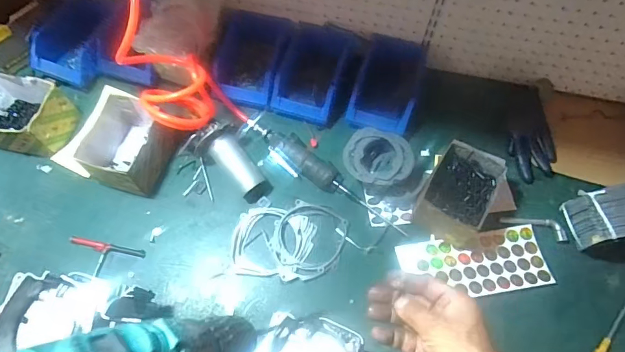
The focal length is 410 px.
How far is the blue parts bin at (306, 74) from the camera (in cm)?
80.4
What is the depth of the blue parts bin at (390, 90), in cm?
78.8
